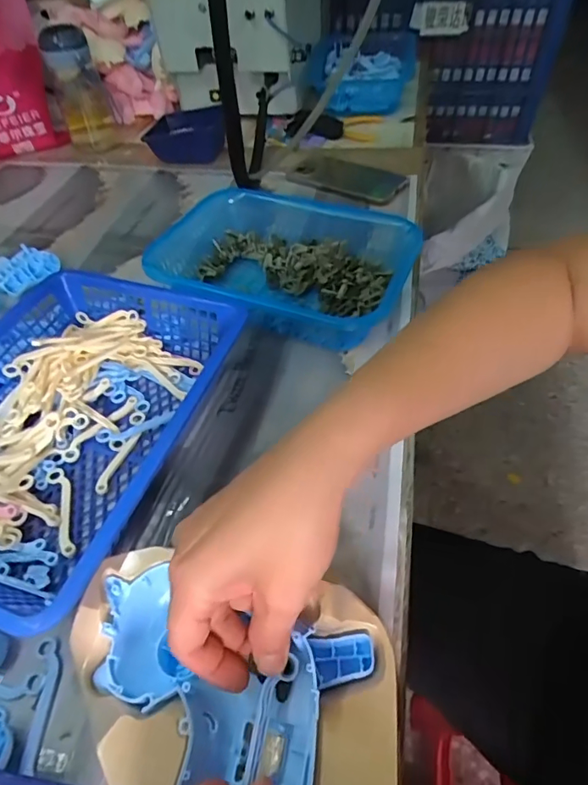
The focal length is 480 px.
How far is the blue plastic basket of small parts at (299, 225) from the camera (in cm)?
50.8
